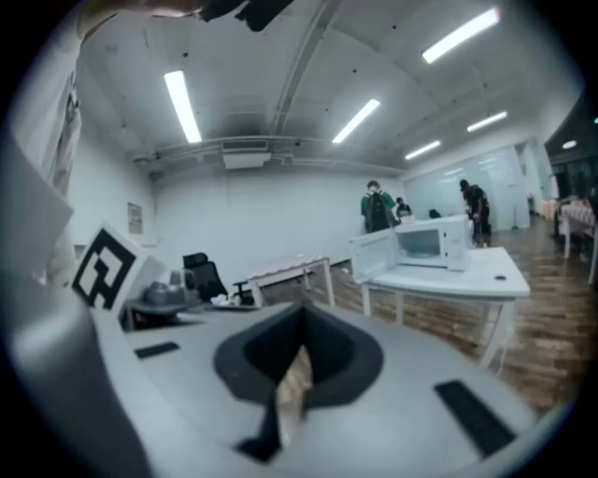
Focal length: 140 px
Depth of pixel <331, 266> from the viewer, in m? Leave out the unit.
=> 3.66
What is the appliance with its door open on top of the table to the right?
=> A white microwave
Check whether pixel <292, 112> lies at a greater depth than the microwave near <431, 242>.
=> yes
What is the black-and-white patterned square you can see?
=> It is a printed fiducial marker, like an ArUco tag.
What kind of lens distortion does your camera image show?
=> Fisheye distortion with dark corners
